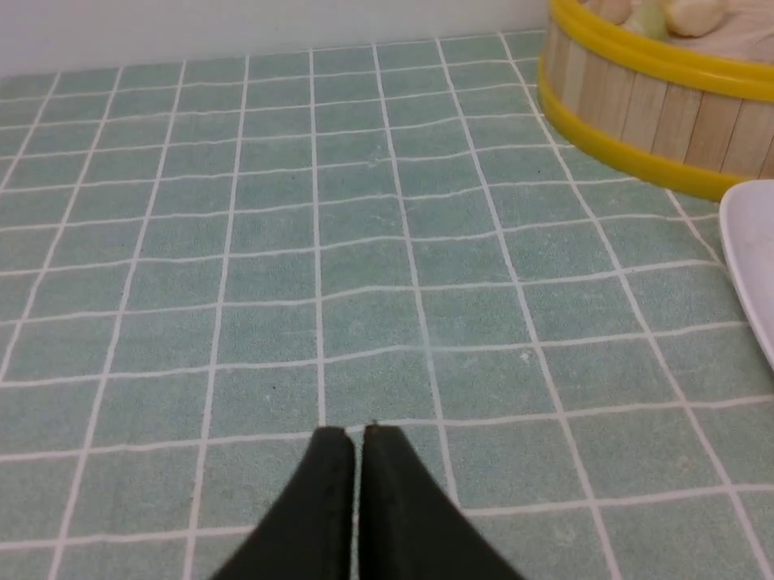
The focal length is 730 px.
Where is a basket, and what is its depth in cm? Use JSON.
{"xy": [701, 122], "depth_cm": 36.1}
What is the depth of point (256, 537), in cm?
8.2
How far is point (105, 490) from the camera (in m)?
0.276
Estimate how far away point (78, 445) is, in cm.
29.3
